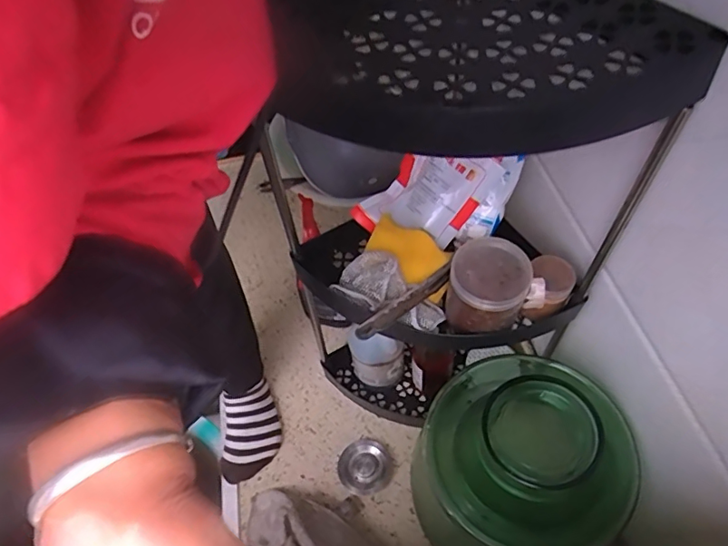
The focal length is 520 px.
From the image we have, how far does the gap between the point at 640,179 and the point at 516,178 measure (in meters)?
0.190

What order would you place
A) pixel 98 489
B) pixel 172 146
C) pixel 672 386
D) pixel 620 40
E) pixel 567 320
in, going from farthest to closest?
pixel 567 320 > pixel 672 386 > pixel 620 40 > pixel 172 146 > pixel 98 489

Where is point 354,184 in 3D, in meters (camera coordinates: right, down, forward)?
(-0.015, -0.163, 0.976)

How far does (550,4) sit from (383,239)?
295 millimetres

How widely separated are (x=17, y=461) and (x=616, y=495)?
3.052ft

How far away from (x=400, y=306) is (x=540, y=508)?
25.2 centimetres

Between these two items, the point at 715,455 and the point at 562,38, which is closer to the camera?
the point at 562,38

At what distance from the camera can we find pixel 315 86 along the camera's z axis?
37.2 cm

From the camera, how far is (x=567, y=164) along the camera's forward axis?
0.565m

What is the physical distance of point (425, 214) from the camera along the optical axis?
2.007 feet

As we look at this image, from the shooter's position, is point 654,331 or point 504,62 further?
point 654,331

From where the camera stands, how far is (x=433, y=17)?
0.377 metres

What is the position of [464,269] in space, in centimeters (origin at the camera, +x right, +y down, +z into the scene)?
(10.3, -0.3, 52.3)

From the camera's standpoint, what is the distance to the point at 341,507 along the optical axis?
754 millimetres

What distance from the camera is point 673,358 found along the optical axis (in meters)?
0.473

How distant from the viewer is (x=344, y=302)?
1.970 ft

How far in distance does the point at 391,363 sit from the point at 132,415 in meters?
0.585

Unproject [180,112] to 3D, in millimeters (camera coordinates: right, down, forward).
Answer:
(-79, -69, 233)

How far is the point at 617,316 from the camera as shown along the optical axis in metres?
0.532

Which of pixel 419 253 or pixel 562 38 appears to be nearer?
pixel 562 38

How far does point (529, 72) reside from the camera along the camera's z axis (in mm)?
334

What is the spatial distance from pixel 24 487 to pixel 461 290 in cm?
82.2

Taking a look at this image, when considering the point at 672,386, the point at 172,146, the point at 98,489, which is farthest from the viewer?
the point at 672,386
